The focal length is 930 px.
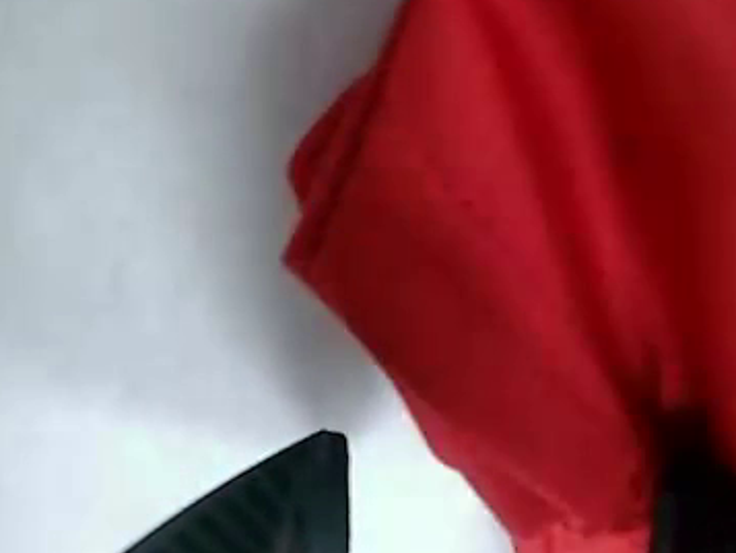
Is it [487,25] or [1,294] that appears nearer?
[487,25]

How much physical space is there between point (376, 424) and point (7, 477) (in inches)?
2.17

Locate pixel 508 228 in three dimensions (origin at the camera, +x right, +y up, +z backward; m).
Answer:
(0.016, 0.005, -0.104)

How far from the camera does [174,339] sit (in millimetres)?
116

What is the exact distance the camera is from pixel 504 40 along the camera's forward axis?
0.096m

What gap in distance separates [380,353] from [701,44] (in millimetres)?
49

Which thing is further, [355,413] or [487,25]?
[355,413]

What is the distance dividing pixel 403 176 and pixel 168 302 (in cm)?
3.3

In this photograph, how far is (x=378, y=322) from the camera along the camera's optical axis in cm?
11.0

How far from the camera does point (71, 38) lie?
0.100 metres

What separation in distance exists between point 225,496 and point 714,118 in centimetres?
7.0

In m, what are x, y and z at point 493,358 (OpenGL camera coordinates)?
(0.015, -0.010, -0.110)

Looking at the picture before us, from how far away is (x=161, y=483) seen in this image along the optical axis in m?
0.127

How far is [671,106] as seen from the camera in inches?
3.73

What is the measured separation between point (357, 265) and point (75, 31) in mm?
38

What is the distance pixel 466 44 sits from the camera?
0.314 feet

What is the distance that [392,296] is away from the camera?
0.108 metres

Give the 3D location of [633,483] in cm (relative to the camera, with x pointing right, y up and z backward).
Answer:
(3.3, -2.6, -11.4)

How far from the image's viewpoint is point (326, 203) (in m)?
0.103
